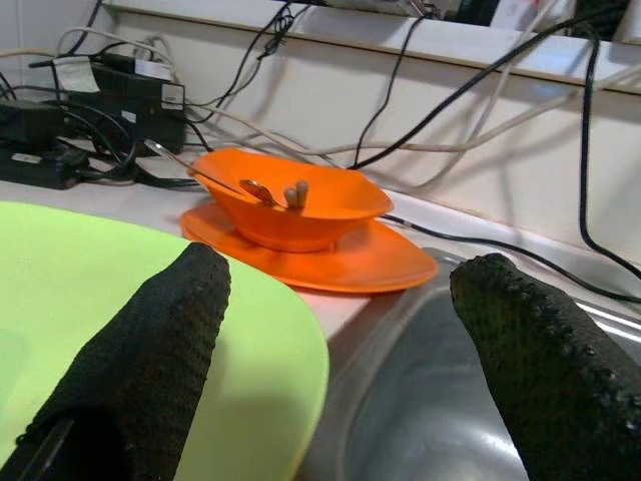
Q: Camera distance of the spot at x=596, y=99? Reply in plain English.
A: The camera is 40.3 cm from the spot at x=596, y=99.
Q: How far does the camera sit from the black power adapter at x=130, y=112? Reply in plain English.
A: Approximately 54.9 cm.
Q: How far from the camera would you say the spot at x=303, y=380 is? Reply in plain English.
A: It's 14.9 cm away.
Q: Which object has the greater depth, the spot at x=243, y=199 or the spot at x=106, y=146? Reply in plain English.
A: Looks like the spot at x=106, y=146.
